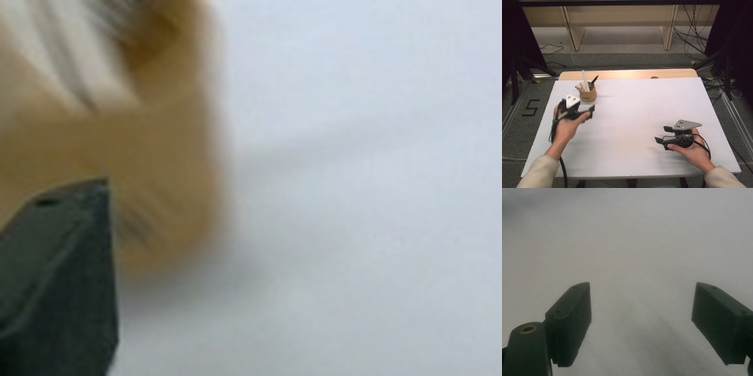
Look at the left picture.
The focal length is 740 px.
> What distance separates pixel column 316, row 25 from the camera?
Pixel column 316, row 25 sits about 32.8 cm away.
> What distance separates the cup at column 100, row 144 from the camera?
The cup at column 100, row 144 sits about 18.6 cm away.
> What distance separates pixel column 476, row 306 from the camera?
Pixel column 476, row 306 sits about 22.3 cm away.
